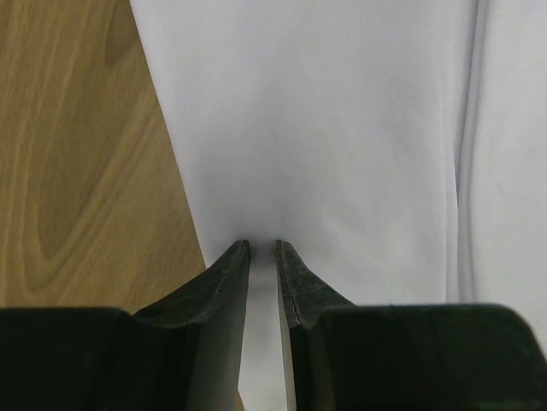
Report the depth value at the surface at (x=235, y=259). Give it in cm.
around 11.6 centimetres
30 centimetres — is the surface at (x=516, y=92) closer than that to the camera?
yes
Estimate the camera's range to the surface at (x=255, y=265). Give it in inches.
around 6.1 inches
